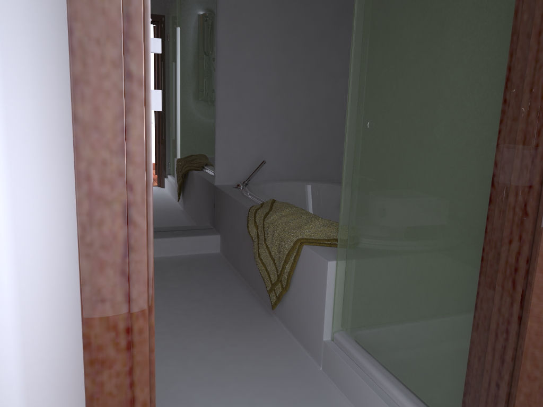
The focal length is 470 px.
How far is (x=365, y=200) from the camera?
1638 millimetres

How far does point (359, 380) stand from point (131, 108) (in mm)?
1356

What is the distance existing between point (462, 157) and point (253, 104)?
92.3 inches

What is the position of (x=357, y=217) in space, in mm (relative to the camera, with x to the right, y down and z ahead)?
(310, 51, 1692)

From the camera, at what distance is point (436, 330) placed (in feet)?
4.34

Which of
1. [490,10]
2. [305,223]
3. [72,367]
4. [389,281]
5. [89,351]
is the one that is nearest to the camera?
[89,351]

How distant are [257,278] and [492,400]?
168 centimetres

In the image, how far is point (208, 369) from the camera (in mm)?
1850

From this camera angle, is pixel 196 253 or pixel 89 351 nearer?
pixel 89 351

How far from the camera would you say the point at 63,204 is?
59cm

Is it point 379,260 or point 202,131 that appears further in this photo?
point 202,131

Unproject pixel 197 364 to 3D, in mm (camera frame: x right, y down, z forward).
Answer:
(-296, 644, 1881)

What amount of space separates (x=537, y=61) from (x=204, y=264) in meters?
2.47

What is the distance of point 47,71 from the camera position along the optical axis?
56cm

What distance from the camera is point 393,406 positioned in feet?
4.76

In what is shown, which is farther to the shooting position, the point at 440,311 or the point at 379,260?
the point at 379,260

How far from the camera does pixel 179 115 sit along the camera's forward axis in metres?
3.20

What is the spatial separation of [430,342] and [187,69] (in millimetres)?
2446

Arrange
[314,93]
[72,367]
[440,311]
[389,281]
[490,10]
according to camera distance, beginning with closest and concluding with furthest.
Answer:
[72,367], [490,10], [440,311], [389,281], [314,93]

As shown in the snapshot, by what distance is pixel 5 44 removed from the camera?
536 millimetres

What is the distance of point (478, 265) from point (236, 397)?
0.98 meters

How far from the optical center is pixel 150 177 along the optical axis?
606 mm

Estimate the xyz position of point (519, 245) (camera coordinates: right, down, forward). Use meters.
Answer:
(0.47, 0.08, 0.90)
